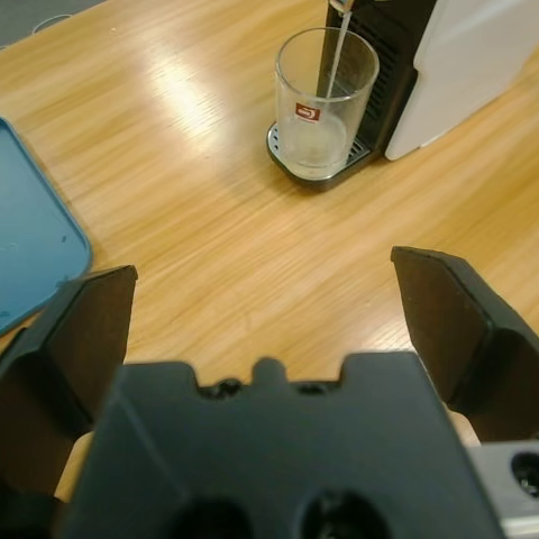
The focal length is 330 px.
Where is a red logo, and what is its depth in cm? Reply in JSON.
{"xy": [307, 112], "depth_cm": 23.8}
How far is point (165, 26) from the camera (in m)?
0.408
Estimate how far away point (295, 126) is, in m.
0.254
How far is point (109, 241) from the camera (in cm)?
31.1
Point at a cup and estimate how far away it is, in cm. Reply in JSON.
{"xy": [327, 66], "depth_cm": 27.2}
